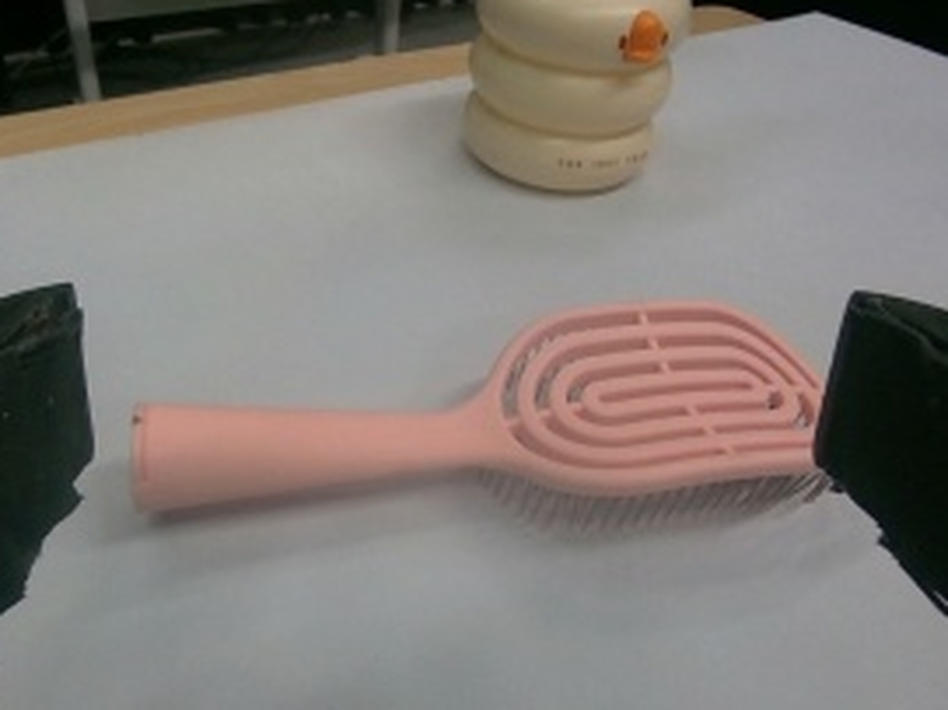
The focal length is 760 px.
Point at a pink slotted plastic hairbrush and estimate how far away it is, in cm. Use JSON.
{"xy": [641, 407], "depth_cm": 22.4}
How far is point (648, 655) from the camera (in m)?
0.20
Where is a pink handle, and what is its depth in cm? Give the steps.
Location: (218, 456)
Opposite edges: (134, 456), (484, 456)
Size in pixels = 484 − 134 = 350 px
Real size ≈ 9.7 cm
Depth = focal length × real size ÷ size in pixels = 760 × 9.7 ÷ 350 = 21.1 cm
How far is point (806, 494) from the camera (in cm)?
24.2
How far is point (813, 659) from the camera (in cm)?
20.0
